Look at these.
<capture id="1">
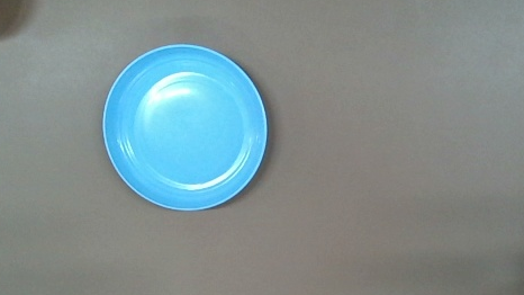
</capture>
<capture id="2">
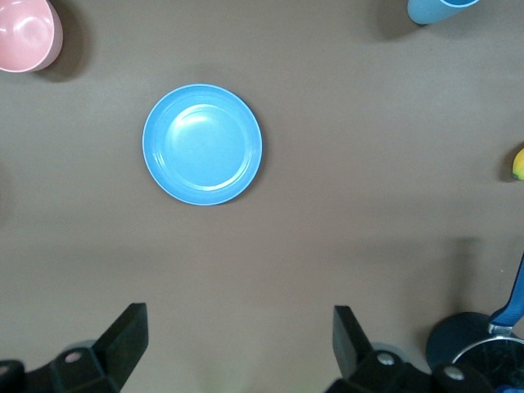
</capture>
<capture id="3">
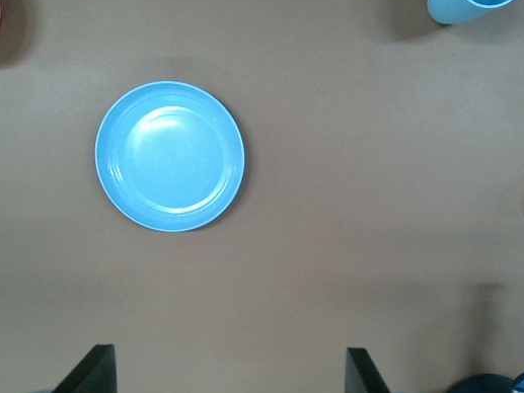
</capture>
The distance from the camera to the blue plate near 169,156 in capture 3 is 54.1 centimeters.
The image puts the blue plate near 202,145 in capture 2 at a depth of 54.4 centimeters.
